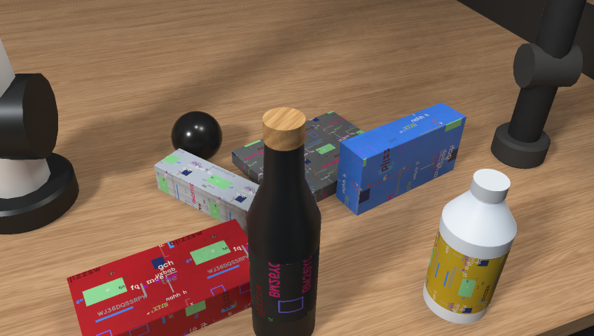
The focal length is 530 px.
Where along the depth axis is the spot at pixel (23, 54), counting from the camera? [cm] 95.0 centimetres.
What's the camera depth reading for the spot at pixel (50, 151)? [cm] 59.0 centimetres.
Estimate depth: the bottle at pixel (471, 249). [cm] 44.9 centimetres.
